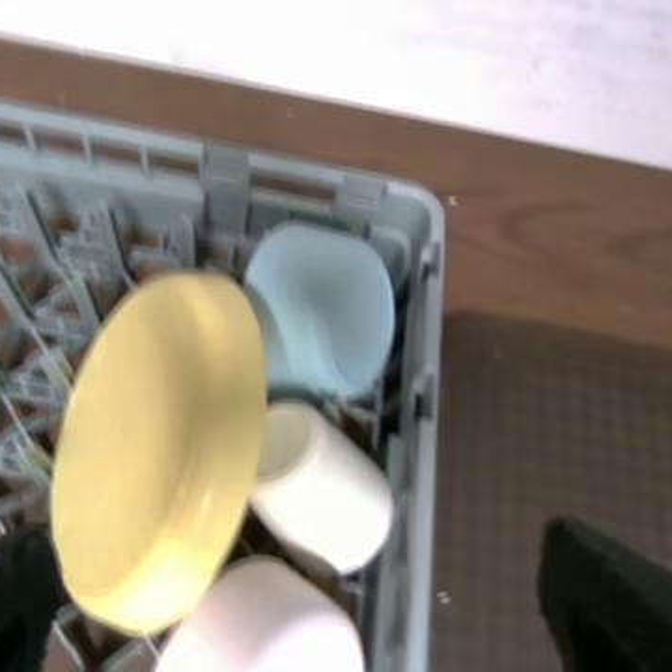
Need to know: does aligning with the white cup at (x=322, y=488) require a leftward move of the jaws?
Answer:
no
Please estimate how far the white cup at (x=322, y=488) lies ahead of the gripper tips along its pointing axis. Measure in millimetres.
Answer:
~174 millimetres
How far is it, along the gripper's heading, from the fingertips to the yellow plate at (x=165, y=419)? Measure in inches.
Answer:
~6.1 inches
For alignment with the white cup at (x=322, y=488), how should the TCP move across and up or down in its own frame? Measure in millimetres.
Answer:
16 millimetres right, 133 millimetres down
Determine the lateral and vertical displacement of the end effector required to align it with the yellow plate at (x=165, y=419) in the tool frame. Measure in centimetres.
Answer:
5.6 centimetres left, 7.9 centimetres down
